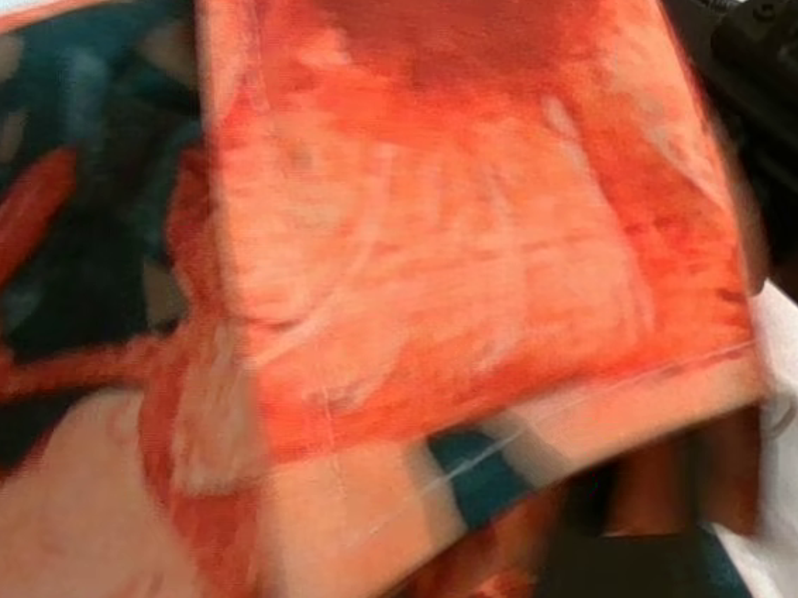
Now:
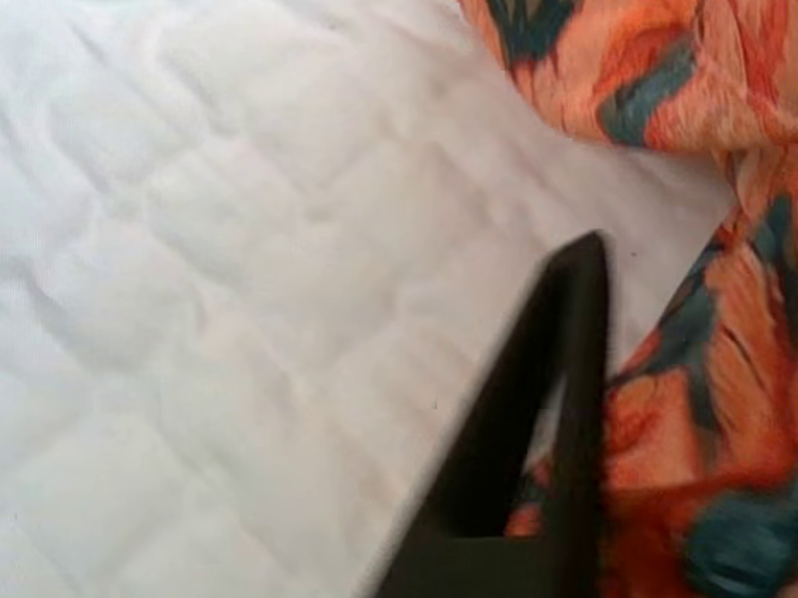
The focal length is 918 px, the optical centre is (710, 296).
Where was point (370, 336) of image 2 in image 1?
out of view
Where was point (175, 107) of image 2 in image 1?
out of view
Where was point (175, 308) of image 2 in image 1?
out of view
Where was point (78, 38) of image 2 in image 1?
out of view
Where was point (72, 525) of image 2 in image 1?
out of view
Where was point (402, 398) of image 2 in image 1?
out of view
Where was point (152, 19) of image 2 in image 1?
out of view
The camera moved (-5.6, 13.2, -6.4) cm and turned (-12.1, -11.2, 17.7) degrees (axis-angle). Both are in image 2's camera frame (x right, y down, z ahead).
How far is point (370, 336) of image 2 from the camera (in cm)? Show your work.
Match in image 1: out of view, so can't triangulate
Depth: about 42.5 cm
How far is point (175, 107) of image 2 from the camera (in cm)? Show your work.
Match in image 1: out of view, so can't triangulate
Depth: about 42.8 cm
